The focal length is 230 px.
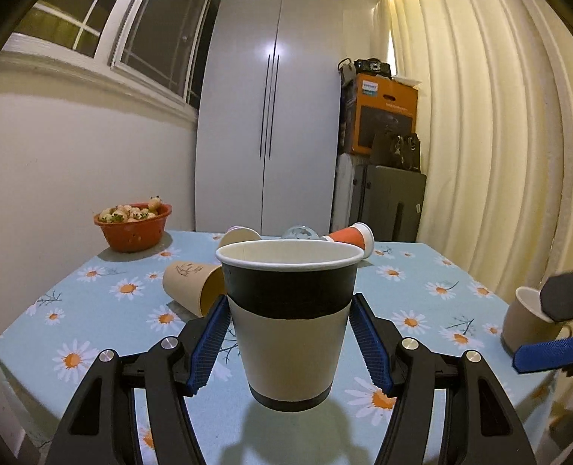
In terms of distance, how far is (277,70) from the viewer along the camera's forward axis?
1.354 metres

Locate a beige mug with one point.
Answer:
[526, 323]

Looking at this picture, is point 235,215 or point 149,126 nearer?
point 149,126

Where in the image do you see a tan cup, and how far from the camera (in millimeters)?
(192, 285), 219 millimeters

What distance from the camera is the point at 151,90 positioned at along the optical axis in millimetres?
799

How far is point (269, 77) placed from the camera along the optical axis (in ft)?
4.486

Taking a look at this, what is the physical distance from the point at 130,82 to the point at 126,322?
915 mm

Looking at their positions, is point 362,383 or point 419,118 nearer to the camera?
point 362,383

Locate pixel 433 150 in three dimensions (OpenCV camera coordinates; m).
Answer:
(0.802, -0.458, 1.027)

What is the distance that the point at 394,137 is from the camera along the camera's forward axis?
1098 mm

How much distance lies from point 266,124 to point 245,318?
1.589 m

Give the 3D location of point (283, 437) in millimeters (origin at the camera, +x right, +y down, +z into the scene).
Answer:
(-3, 146, 117)

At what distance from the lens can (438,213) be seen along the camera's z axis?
1.041 m

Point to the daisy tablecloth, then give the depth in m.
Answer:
(113, 312), 0.220 m

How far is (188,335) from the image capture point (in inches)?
3.19

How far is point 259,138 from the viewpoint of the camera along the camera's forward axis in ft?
4.921

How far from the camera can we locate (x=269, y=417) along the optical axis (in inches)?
5.29

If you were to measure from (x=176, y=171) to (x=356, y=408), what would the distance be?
146.3 cm

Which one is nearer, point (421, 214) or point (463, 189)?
point (463, 189)

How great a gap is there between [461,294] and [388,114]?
4.148 feet
